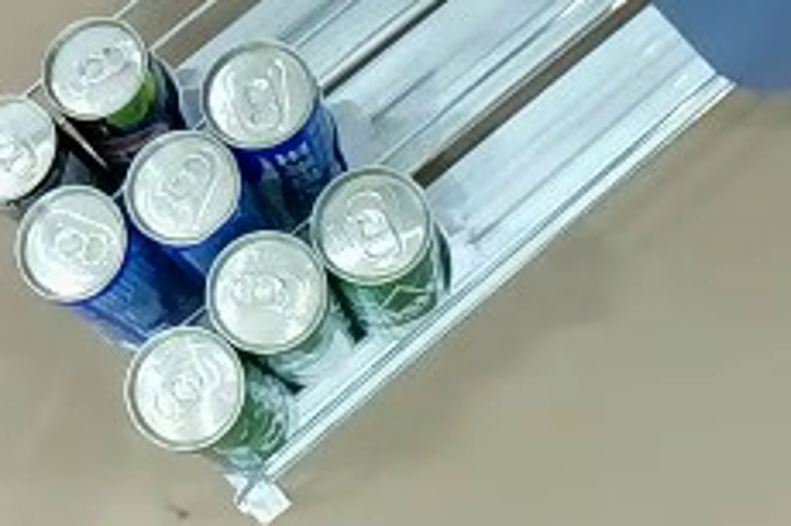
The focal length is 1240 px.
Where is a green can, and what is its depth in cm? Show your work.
Pixel: (376, 232)
Opposite edges: (332, 271), (434, 220)
Size in the image = sqrt((434 - 332)^2 + (271 - 220)^2) = 114 px
Real size: about 4.7 cm
Distance from the camera = focal length * real size / size in the image = 1240 * 4.7 / 114 = 51.1 cm
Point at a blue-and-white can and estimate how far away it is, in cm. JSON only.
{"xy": [77, 249], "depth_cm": 51.4}
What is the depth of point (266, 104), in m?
0.53
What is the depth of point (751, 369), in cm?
64.3
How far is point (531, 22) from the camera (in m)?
0.68
